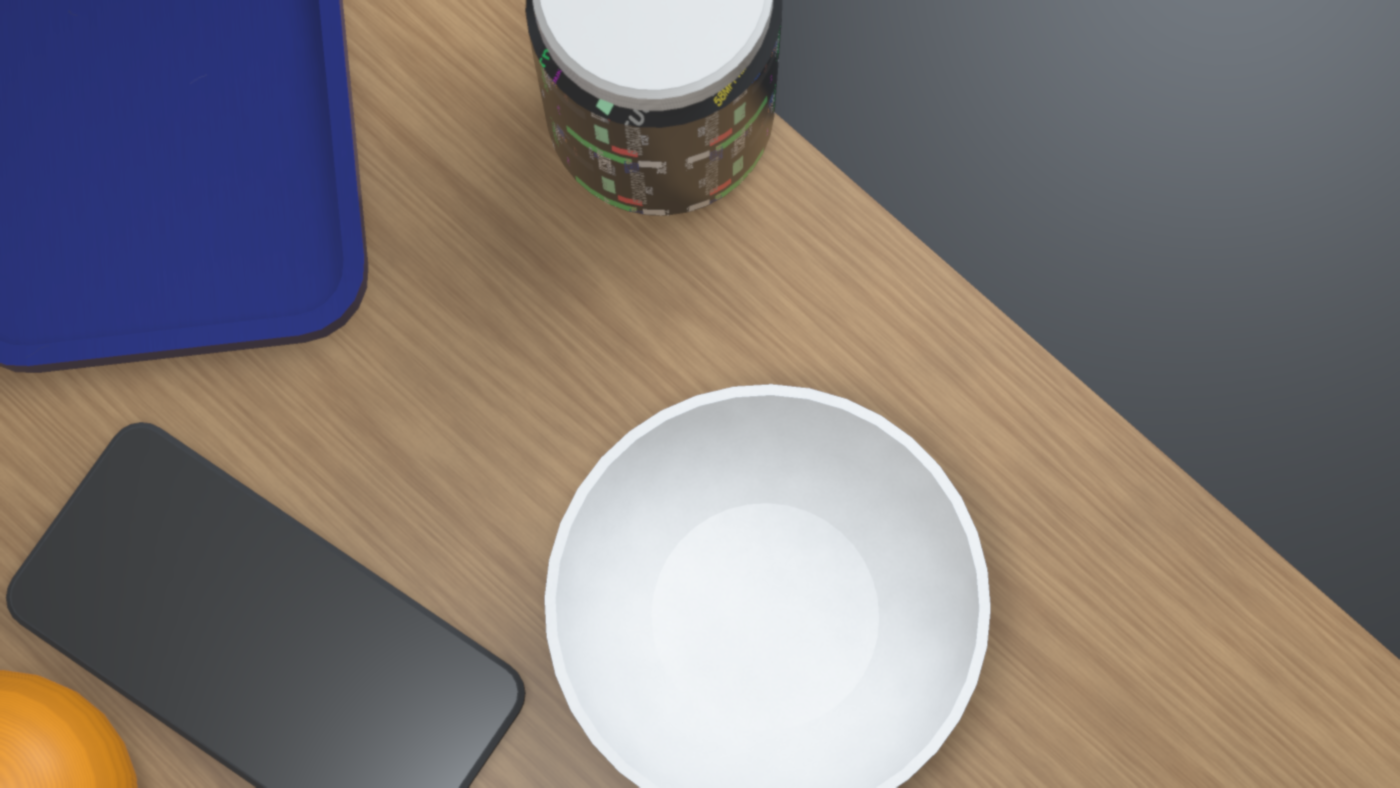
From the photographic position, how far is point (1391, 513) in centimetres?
87.2

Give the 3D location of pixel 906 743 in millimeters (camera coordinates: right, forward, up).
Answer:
(59, 832, -99)

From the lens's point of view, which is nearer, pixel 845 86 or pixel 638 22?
pixel 638 22

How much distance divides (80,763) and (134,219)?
0.176 meters

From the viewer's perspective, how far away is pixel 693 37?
77.0 cm

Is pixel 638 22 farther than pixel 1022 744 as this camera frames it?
No

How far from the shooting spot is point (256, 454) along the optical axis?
876 mm

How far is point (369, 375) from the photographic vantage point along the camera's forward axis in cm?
88.0

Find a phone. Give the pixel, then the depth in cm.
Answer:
(256, 631), 85.8 cm

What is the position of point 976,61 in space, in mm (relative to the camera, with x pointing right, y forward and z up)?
(85, 898, 102)

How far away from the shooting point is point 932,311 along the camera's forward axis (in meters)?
0.883

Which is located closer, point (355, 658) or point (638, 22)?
point (638, 22)

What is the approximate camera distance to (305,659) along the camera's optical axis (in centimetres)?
85.6

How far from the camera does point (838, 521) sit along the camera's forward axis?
866 millimetres

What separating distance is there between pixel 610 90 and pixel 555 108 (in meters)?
0.053

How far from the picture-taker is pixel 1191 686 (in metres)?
0.862

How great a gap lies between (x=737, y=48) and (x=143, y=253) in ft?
0.711

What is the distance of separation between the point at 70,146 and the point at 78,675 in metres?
0.161
